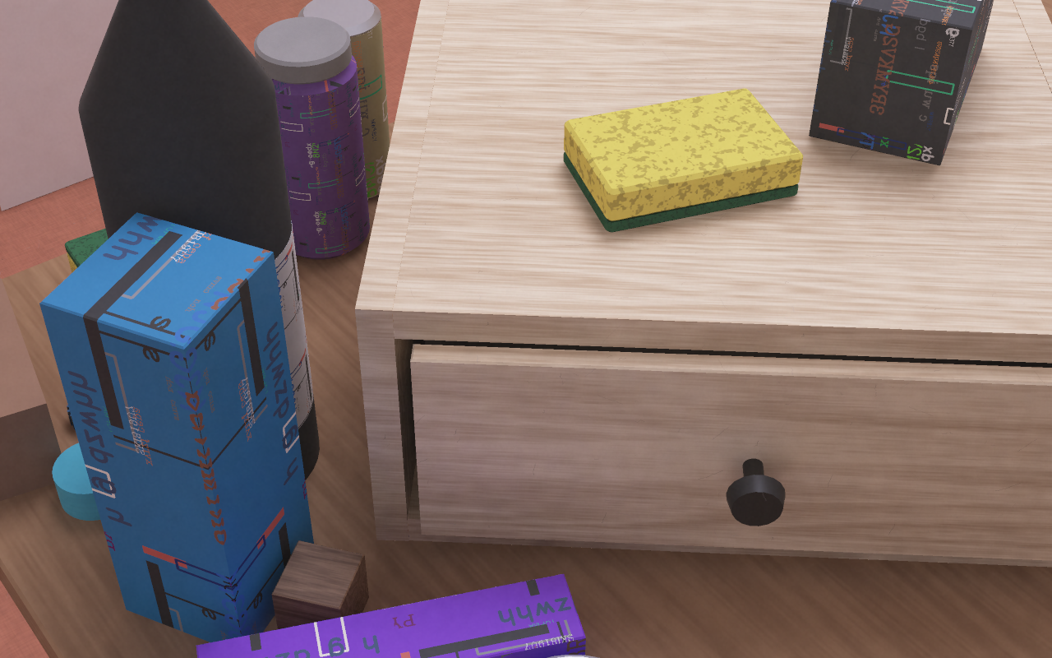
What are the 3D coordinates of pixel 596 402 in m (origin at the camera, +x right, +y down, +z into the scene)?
(0.033, 0.034, 0.673)

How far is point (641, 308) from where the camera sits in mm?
660

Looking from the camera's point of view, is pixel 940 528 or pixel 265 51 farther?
pixel 265 51

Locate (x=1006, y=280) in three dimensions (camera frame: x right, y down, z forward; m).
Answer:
(0.225, -0.023, 0.677)

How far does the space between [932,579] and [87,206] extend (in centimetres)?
161.0

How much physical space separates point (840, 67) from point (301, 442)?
34.4 cm

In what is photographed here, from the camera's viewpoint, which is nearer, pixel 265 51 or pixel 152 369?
pixel 152 369

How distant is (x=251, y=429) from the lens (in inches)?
25.42

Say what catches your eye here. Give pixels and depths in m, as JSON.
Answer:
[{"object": "sponge", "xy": [680, 159], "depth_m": 0.706}, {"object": "box", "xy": [185, 421], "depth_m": 0.603}]

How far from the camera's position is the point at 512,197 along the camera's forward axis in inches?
28.50

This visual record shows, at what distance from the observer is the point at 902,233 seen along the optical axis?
0.70 metres

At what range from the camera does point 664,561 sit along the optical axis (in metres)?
0.75

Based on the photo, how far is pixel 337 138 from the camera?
2.889 feet

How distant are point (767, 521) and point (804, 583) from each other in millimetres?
81

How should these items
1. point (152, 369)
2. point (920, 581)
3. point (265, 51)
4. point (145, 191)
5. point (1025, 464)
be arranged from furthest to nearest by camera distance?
point (265, 51) → point (920, 581) → point (1025, 464) → point (145, 191) → point (152, 369)

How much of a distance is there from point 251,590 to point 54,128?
151.7cm

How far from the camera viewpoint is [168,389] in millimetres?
594

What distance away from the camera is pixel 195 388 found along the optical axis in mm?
589
